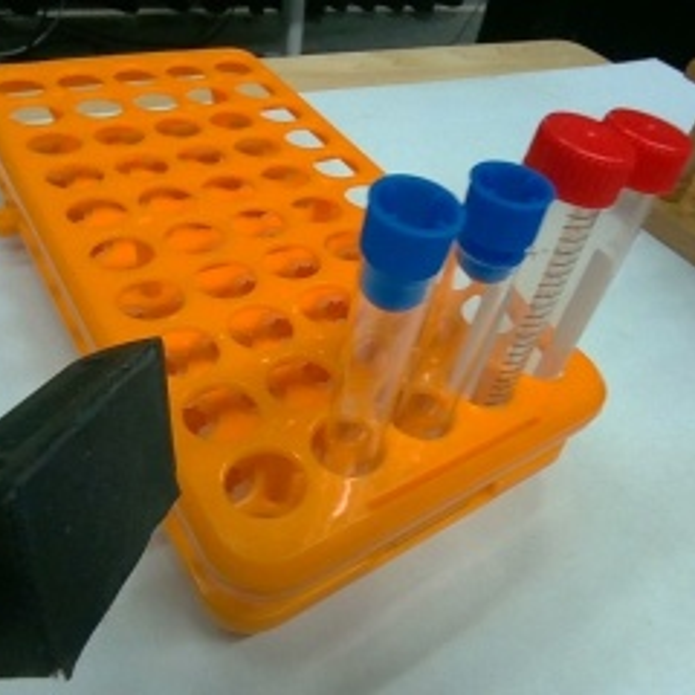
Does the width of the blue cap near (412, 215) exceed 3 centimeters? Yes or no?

no

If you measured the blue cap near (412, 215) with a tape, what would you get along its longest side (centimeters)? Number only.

2.3

